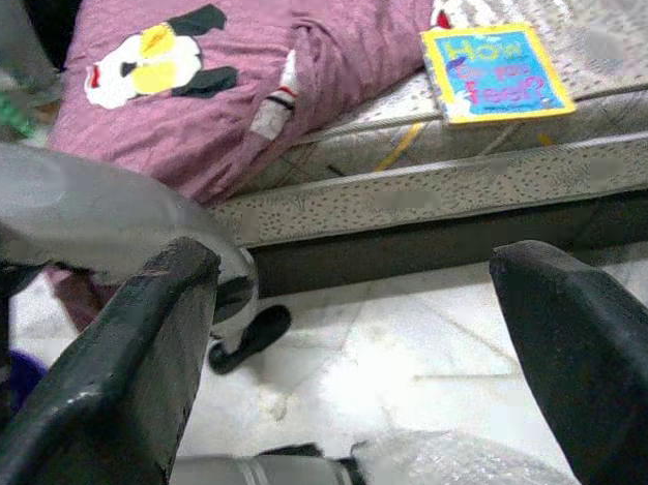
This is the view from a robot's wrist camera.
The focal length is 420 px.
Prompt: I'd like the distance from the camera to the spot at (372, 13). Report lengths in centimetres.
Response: 55.2 cm

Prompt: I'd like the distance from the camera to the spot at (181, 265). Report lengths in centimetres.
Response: 8.1 cm

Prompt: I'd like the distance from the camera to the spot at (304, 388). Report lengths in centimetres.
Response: 80.3 cm

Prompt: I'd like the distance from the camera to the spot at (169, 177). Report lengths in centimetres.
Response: 52.1 cm

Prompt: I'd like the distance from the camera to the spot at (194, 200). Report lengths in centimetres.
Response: 54.0 cm

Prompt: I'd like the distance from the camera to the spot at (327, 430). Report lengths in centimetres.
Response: 76.1 cm

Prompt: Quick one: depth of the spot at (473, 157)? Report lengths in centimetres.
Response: 58.9 cm

